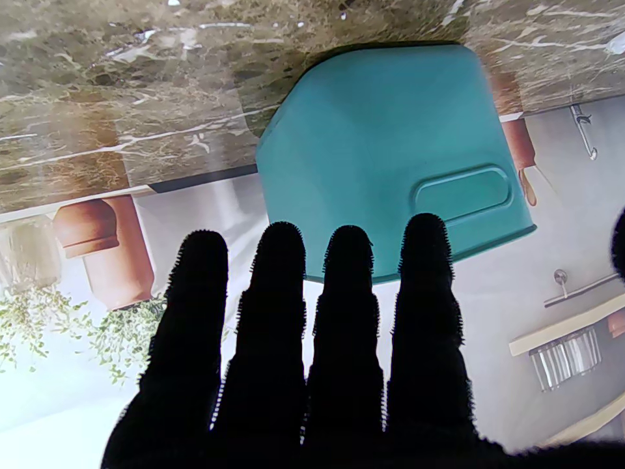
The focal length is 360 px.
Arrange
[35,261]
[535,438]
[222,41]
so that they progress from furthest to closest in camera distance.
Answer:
[535,438], [35,261], [222,41]

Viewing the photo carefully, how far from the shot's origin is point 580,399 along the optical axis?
0.669 m

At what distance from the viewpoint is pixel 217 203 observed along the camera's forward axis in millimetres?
568

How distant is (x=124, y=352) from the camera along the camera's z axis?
53.6 centimetres

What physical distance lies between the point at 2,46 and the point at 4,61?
0.040 ft

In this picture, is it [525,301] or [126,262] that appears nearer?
[126,262]

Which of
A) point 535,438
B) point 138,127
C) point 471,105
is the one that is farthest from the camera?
point 535,438

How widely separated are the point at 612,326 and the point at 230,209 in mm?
808

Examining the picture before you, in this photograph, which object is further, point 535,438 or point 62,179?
point 535,438

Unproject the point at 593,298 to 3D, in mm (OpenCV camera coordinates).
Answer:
(586, 132, 694)

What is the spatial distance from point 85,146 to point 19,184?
0.114 m

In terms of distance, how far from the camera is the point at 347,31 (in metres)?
0.205

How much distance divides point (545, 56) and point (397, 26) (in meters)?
0.213

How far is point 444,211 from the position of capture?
214 mm

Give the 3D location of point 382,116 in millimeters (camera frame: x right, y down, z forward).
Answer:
(43, -73, 216)

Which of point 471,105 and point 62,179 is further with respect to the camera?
point 62,179

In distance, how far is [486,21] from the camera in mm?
227

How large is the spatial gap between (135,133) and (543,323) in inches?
29.31

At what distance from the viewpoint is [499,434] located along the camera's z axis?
62.5 centimetres

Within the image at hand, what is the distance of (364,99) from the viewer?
0.713 feet

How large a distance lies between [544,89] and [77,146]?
0.542 metres

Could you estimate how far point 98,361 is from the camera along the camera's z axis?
52.7 cm

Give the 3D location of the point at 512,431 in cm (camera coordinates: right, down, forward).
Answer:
(37.2, 36.6, 63.1)
